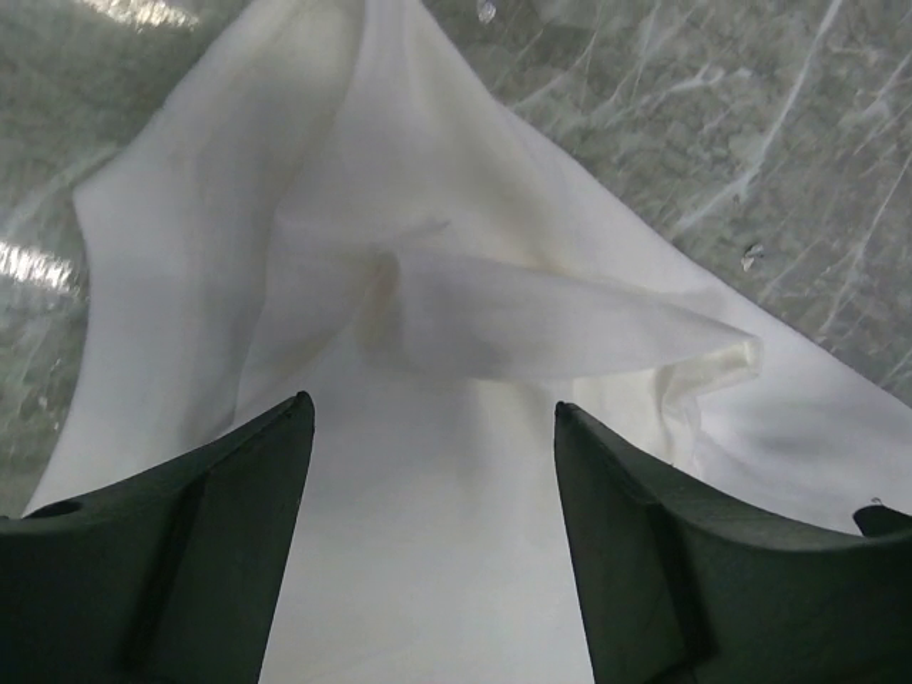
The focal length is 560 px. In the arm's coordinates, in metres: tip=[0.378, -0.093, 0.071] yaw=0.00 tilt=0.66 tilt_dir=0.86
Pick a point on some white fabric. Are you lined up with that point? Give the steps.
White fabric: at (334, 224)
Going straight down, the gripper lands at: (364, 337)
Error right in the image ≈ -0.008 m
Error up in the image ≈ 0.041 m
Image right, in the arm's axes = (cos(yaw), sin(yaw)) = (cos(0.00), sin(0.00)) = (1.000, 0.000)
Image up, in the arm's axes = (-sin(yaw), cos(yaw)) = (0.000, 1.000)
Move = error right × image right + error up × image up = -0.008 × (1.000, 0.000) + 0.041 × (0.000, 1.000) = (-0.008, 0.041) m
Target = tip + move = (0.378, -0.093) + (-0.008, 0.041) = (0.370, -0.052) m
Distance to move = √((-0.008)² + 0.041²) = 0.042 m
Lined up (within 0.02 m)? 0.042 ≥ 0.02, so no
